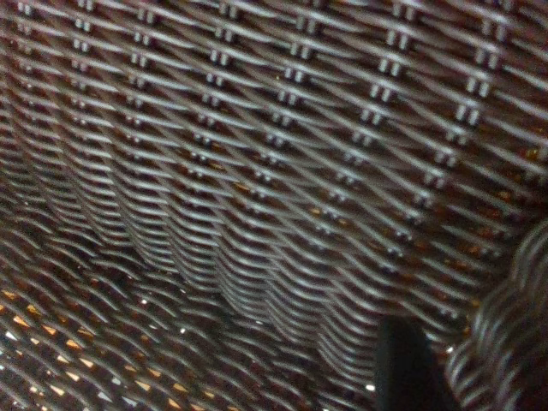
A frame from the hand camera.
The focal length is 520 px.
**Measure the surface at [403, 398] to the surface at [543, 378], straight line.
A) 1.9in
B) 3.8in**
A)

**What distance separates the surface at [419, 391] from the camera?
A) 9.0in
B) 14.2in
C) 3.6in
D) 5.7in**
C)

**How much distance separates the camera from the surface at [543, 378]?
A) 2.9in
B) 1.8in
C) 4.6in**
C)

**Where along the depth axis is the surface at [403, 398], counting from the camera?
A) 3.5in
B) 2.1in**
A)

